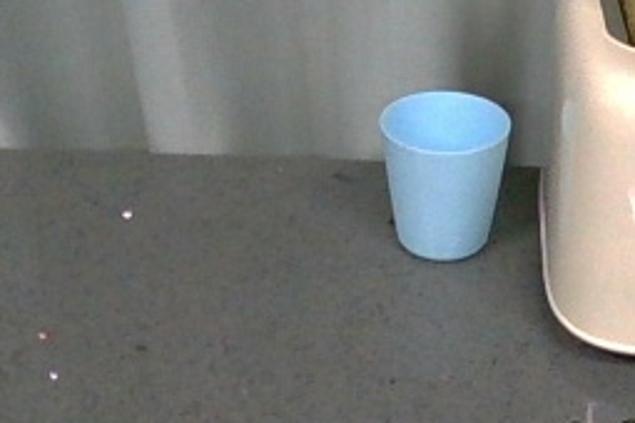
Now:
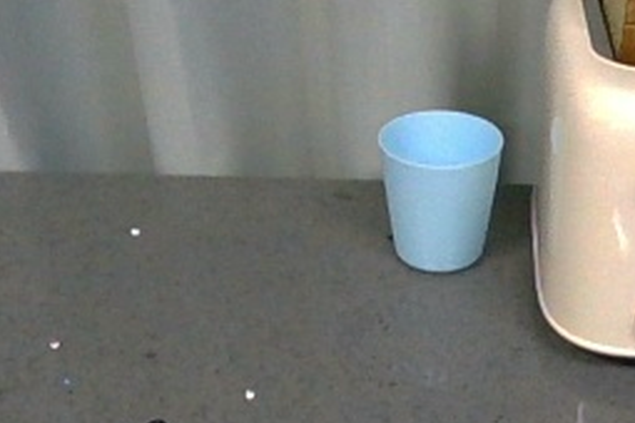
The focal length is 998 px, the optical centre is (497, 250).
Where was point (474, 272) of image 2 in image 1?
[479, 260]
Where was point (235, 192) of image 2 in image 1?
[231, 173]
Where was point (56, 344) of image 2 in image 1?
[43, 335]
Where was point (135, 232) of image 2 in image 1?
[127, 215]
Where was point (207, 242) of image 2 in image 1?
[202, 226]
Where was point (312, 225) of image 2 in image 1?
[311, 209]
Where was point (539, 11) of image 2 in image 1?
out of view
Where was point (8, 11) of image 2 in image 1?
out of view
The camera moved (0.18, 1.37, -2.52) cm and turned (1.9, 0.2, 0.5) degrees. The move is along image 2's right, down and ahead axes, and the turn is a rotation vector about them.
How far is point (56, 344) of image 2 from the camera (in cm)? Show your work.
Same point in image 1: (43, 335)
Lens distortion: small
Without the rotation = (43, 335) rotated by (-1.9, -0.2, -0.5) degrees = (38, 373)
Parallax in y = 373 - 344 = 29 px
Pixels from centre = 373 - 250 = 123 px
Depth = (focal length * move down - pixels from centre * move ahead) / parallax = (998 * 1.37 - 123 * (-2.52)) / 29 = (1367.26 - (-309.96)) / 29 = 1677.22 / 29 = 57.8 cm
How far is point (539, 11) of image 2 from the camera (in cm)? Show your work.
Same point in image 1: out of view, so can't triangulate
Depth ≈ 69.2 cm
